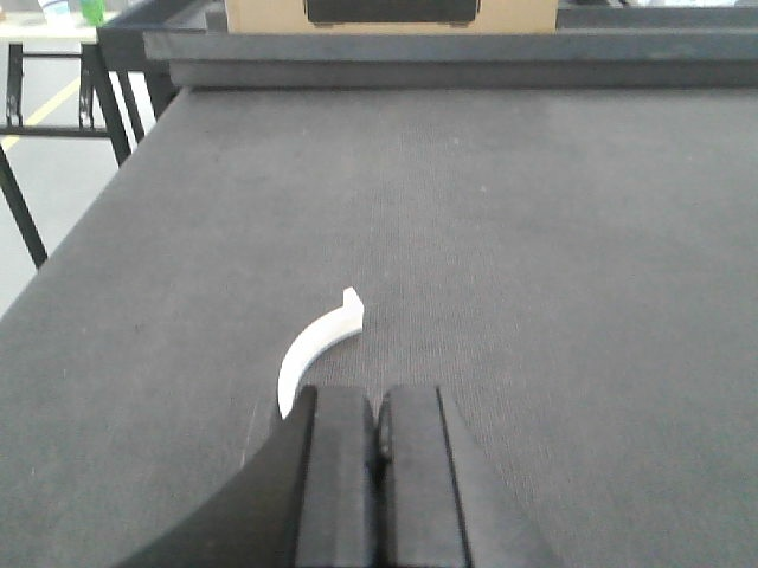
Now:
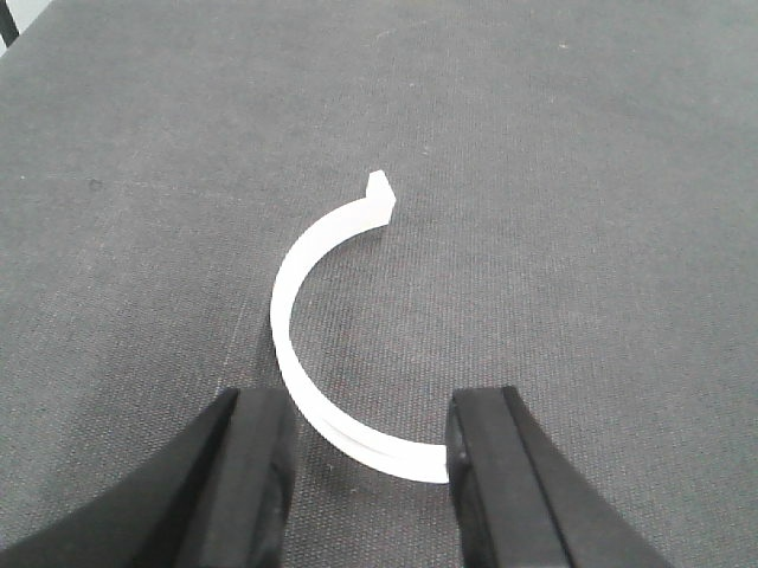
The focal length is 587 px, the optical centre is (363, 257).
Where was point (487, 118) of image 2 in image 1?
[430, 246]
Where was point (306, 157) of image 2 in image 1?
[295, 289]
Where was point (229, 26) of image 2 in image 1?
[230, 204]
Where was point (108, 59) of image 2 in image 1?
[141, 239]
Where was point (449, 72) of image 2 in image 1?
[398, 217]
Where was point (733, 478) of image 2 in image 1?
[637, 479]
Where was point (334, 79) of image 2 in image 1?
[312, 232]
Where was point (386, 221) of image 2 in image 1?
[360, 326]
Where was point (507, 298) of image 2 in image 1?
[455, 371]
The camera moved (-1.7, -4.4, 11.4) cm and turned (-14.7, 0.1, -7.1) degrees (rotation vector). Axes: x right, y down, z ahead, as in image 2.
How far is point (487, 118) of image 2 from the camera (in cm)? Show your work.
Match in image 1: (430, 246)
Lens distortion: small
Corrected for the turn = (430, 246) rotated by (14.7, -0.1, 7.1) degrees = (442, 100)
Shift in x = 442 - 487 = -45 px
Pixels from centre = 442 - 363 = 79 px
Depth = (focal length * move right - pixels from centre * move ahead) / shift = (587 * (-1.7) - 79 * 11.4) / (-45) = (-997.9 - 900.6) / (-45) = -1898.5 / (-45) = 42.2 cm
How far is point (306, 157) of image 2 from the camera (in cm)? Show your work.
Match in image 1: (295, 289)
Lens distortion: small
Corrected for the turn = (295, 289) rotated by (14.7, -0.1, 7.1) degrees = (299, 128)
Shift in y = 128 - 157 = -29 px
Pixels from centre = 128 - 257 = -129 px
Depth = (focal length * move down - pixels from centre * move ahead) / shift = (587 * (-4.4) - (-129) * 11.4) / (-29) = (-2582.8 - (-1470.6)) / (-29) = -1112.2 / (-29) = 38.4 cm
